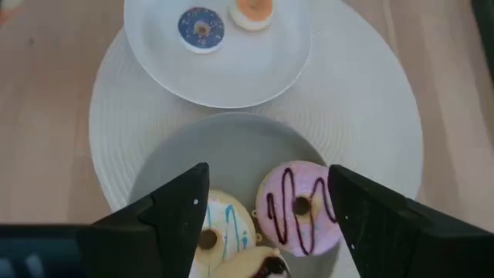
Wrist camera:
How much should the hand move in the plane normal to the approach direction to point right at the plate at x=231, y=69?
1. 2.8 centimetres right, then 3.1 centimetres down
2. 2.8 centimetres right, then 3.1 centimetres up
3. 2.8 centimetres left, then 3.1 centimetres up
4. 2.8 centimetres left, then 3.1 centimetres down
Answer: 3
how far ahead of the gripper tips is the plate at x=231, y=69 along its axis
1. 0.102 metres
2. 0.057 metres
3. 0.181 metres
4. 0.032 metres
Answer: 3
